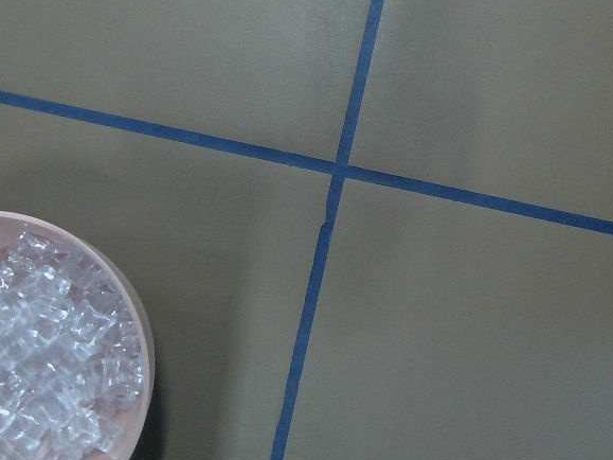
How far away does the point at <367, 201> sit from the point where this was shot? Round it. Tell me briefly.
0.39 m from the camera.

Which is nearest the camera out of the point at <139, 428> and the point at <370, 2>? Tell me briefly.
Looks like the point at <139, 428>.

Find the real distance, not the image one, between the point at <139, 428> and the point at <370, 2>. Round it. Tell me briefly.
~0.35 m

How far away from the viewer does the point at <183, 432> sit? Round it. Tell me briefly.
It's roughly 0.39 m from the lens.

